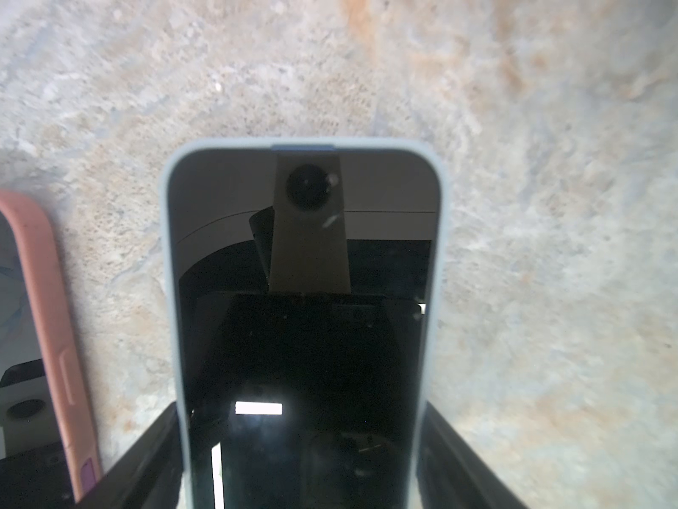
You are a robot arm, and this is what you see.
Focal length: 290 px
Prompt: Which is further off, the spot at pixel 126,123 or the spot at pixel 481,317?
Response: the spot at pixel 481,317

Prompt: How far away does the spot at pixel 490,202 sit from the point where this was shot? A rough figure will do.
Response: approximately 9 cm

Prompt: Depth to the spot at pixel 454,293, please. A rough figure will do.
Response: approximately 9 cm

